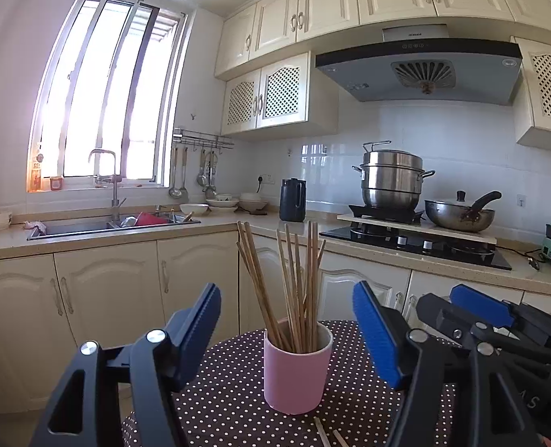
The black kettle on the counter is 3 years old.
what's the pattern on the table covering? white dots on a dark background
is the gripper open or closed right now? The gripper is open.
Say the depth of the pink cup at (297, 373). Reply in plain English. Approximately 9.3 inches.
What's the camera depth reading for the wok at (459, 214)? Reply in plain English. 27.2 inches.
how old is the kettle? 3 years
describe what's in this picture A gripper with blue-padded fingers faces a pink cup of chopsticks on a table in a kitchen with cream cabinets, a sink, a stove and a range hood.
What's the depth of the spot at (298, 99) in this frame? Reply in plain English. Approximately 48.3 inches.
